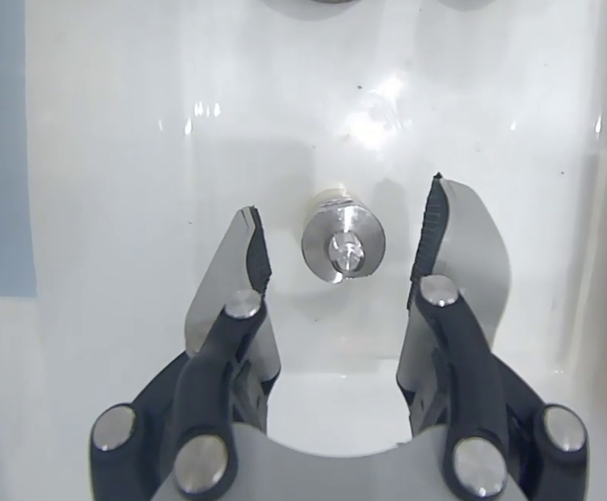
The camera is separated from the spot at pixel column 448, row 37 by 133 mm.
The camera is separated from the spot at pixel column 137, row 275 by 163 mm.
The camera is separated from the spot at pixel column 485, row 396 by 66 mm.
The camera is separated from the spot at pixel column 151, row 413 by 80 mm.
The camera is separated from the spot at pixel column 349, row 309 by 167 mm.
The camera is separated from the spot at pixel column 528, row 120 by 139 mm.
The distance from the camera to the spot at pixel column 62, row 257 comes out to 161 mm.
